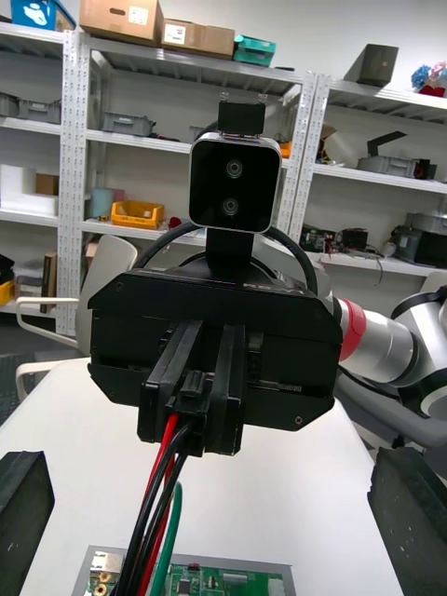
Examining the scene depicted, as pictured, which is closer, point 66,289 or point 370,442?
point 370,442

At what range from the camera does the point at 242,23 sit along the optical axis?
258.0 cm

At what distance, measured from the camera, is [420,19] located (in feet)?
8.60

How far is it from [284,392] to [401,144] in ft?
10.95

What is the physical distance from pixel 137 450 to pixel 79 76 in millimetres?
2355

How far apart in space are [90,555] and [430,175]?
3.14 m

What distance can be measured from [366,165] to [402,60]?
33.52 inches

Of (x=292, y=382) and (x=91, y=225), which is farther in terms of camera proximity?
(x=91, y=225)

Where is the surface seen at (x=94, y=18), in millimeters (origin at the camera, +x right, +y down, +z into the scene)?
(-713, -1581, 2047)

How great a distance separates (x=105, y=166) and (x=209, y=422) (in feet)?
10.10

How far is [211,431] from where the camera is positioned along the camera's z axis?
101 millimetres

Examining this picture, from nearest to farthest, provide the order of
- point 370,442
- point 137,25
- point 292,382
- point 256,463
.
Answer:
1. point 292,382
2. point 256,463
3. point 370,442
4. point 137,25

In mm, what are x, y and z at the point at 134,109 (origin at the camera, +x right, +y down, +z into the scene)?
(-655, -1432, 2772)

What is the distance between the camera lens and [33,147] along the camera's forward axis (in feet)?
8.96

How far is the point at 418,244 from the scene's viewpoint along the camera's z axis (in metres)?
2.71

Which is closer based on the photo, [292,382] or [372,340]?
[292,382]

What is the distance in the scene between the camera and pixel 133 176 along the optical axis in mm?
2886

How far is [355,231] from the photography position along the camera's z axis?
9.849 feet

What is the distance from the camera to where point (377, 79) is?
230.8 centimetres

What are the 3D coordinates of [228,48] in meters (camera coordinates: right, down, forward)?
(0.049, -1.472, 2.146)

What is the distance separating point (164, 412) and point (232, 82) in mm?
2966

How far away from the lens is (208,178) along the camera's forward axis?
17.3 centimetres

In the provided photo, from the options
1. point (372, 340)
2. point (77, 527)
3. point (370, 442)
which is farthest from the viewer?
point (370, 442)
